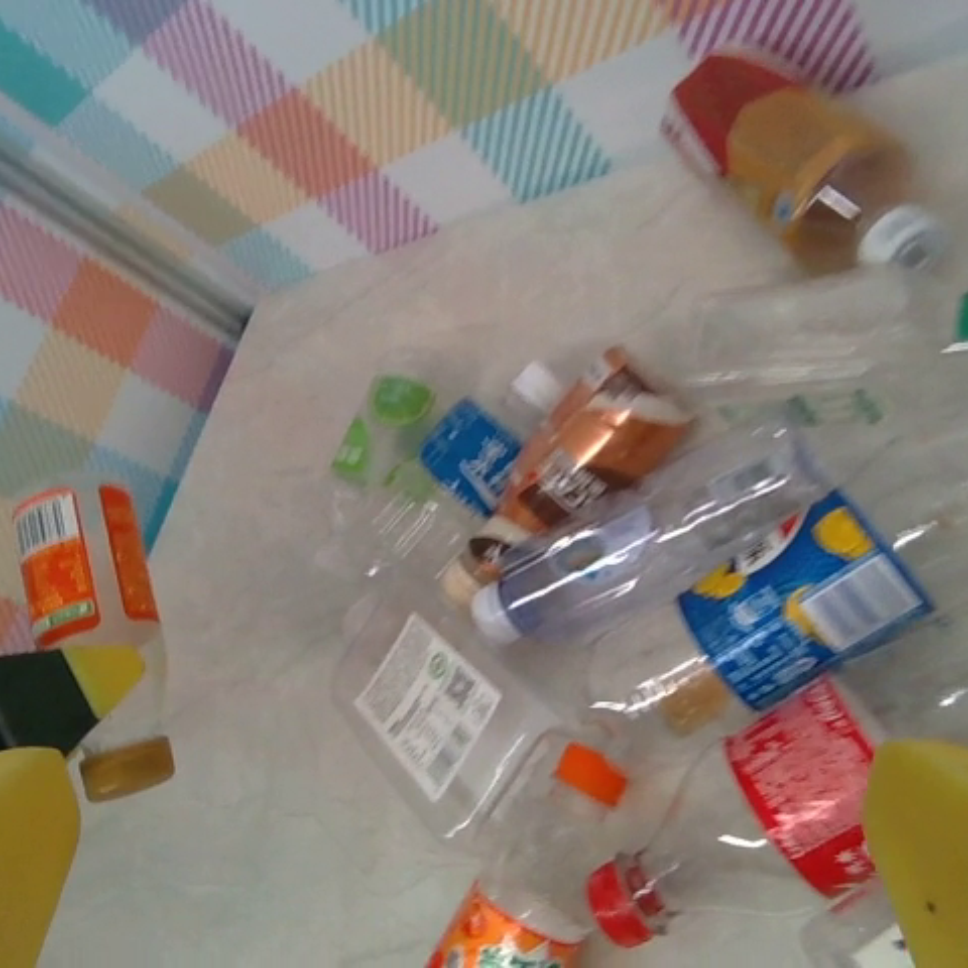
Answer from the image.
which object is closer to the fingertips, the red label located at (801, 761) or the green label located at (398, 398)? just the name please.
red label
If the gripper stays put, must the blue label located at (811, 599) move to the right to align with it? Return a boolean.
false
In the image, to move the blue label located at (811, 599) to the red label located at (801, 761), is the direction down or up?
down
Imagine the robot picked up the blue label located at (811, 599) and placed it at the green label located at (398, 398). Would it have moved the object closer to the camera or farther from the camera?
farther
